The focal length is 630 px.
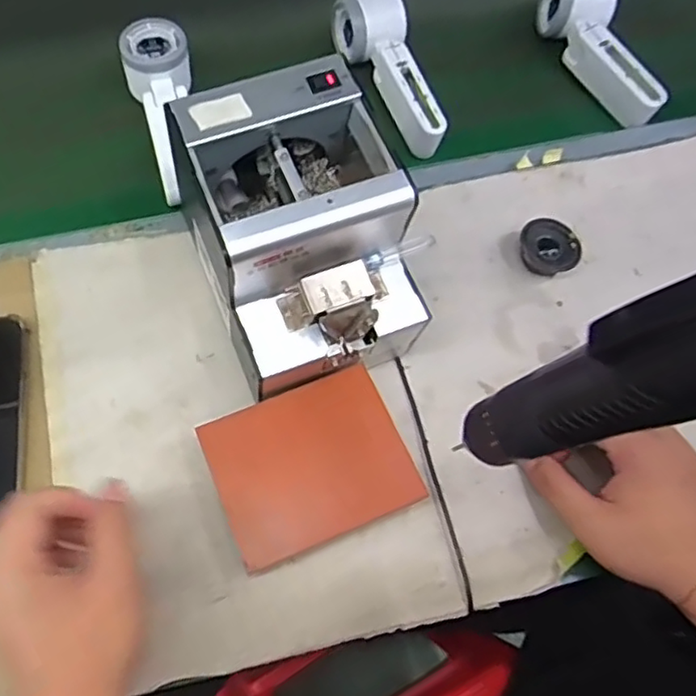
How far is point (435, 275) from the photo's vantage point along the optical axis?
21.02 inches

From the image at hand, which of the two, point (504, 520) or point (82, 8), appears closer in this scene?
point (504, 520)

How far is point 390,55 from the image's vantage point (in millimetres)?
582

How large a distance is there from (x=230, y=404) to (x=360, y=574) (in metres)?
0.15

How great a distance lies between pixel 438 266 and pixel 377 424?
161 mm

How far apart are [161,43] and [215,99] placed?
0.682 ft

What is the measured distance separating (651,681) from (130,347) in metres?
0.49

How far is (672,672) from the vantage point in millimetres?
538

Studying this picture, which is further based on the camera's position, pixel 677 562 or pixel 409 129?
pixel 409 129

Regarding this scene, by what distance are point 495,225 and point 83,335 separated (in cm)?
36.3

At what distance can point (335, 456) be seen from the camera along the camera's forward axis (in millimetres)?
436

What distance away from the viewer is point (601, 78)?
628 mm

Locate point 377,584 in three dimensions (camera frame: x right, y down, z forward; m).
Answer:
(0.018, 0.163, 0.446)

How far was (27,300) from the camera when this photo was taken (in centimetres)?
47.6

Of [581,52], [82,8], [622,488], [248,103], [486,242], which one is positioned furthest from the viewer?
[82,8]

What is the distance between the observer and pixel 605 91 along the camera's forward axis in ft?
2.08

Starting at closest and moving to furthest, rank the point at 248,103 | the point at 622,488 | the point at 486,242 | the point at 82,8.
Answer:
the point at 248,103 → the point at 622,488 → the point at 486,242 → the point at 82,8

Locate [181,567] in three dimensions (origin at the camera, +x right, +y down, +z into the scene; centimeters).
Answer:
(-11.7, 15.3, 43.1)

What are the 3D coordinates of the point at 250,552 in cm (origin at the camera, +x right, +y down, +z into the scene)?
(-6.4, 13.1, 40.3)

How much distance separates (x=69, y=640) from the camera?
313mm

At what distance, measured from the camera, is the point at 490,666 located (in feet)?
2.14

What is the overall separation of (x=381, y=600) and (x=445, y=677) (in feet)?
0.99

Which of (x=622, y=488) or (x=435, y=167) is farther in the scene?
(x=435, y=167)
